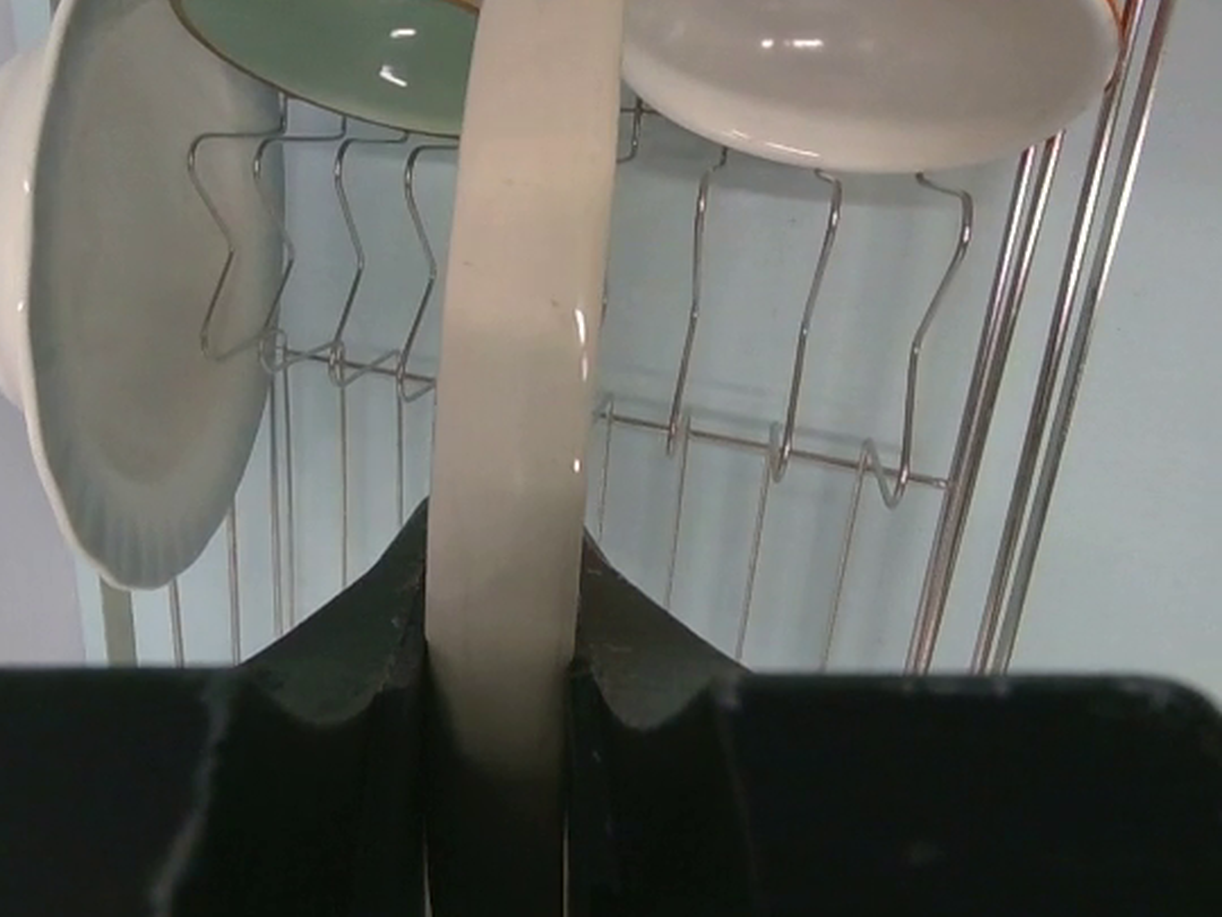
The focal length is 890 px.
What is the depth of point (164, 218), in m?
0.288
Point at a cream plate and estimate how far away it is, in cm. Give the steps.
Location: (532, 270)
Endpoints: (437, 399), (590, 408)
Apparent size = sqrt((590 - 437)^2 + (408 - 399)^2) = 153 px
True size: about 1.5 cm
Distance from the camera = focal length * true size / apparent size = 890 * 1.5 / 153 = 8.7 cm
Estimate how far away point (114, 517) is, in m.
0.239
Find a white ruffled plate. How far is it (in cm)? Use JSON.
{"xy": [136, 270], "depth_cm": 27.2}
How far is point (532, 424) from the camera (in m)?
0.084
